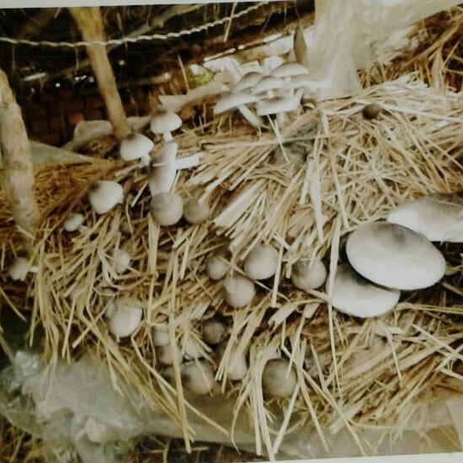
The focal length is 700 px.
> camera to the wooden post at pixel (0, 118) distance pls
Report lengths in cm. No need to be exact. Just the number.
80
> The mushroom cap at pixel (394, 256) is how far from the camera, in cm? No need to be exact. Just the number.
69
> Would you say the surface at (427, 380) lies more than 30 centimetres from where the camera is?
yes
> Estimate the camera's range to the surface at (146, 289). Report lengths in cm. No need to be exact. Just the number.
75
